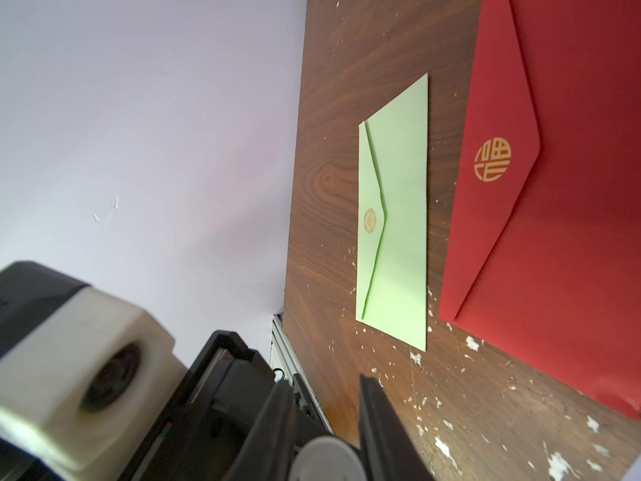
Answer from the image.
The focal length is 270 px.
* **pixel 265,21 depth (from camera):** 22.7 in
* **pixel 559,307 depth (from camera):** 6.1 in
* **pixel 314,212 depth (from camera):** 20.9 in
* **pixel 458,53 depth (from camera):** 8.8 in
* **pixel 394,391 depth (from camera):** 11.0 in
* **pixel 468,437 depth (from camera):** 7.9 in
